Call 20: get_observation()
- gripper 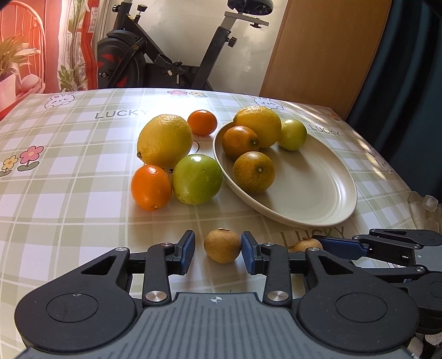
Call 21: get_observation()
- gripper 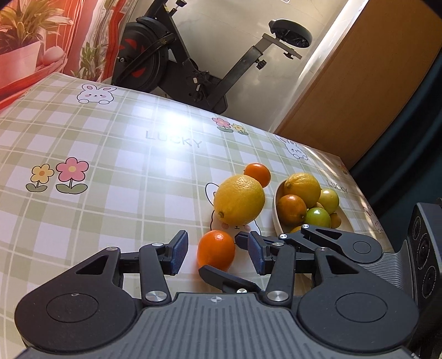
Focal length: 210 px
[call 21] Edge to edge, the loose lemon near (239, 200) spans 58 mm.
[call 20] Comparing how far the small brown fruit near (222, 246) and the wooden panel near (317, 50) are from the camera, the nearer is the small brown fruit.
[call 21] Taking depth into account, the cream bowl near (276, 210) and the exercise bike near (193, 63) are 741 mm apart.
